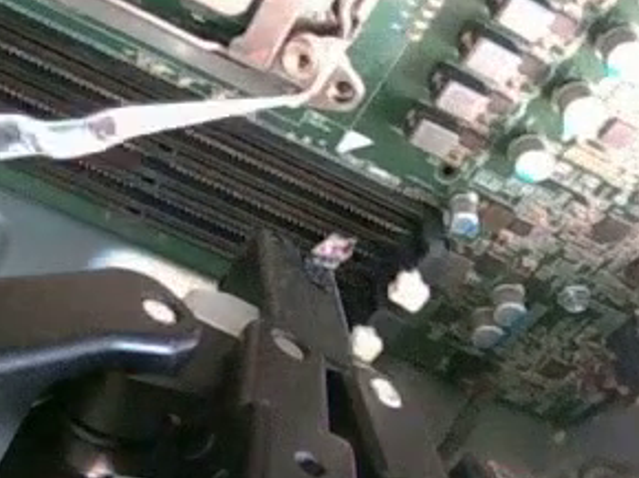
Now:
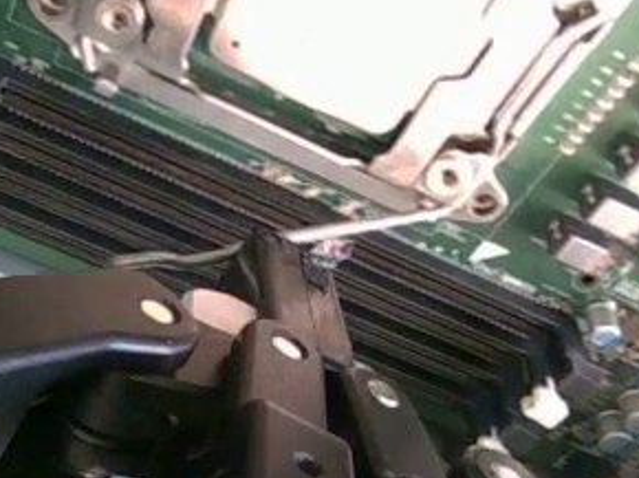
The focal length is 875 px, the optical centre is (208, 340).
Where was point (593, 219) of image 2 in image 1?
[441, 103]
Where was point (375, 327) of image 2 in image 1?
[251, 216]
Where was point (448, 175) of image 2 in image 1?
[303, 59]
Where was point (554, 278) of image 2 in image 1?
[417, 169]
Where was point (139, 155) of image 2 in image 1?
[21, 43]
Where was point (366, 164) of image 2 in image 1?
[226, 47]
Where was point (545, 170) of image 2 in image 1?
[396, 58]
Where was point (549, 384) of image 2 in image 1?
[412, 269]
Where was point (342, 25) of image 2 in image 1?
out of view
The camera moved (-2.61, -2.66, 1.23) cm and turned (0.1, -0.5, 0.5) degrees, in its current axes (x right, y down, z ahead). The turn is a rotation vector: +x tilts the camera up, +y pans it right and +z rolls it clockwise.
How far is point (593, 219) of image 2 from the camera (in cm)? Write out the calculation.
Match in image 1: (441, 103)
Lens distortion: small
Corrected for the turn = (441, 103) rotated by (-0.1, 0.5, -0.5) degrees = (447, 102)
Disparity in x = 447 - 593 = -146 px
Pixels from centre = 447 - 208 = 239 px
Depth = (focal length * move right - pixels from centre * move ahead) / disparity = (875 * (-2.61) - 239 * 1.23) / (-146) = (-2283.75 - 293.97) / (-146) = -2577.72 / (-146) = 17.7 cm
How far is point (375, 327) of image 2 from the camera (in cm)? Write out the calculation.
Match in image 1: (251, 216)
Lens distortion: small
Corrected for the turn = (251, 216) rotated by (-0.1, 0.5, -0.5) degrees = (258, 217)
Disparity in x = 258 - 375 = -117 px
Pixels from centre = 258 - 208 = 50 px
Depth = (focal length * move right - pixels from centre * move ahead) / disparity = (875 * (-2.61) - 50 * 1.23) / (-117) = (-2283.75 - 61.5) / (-117) = -2345.25 / (-117) = 20.0 cm
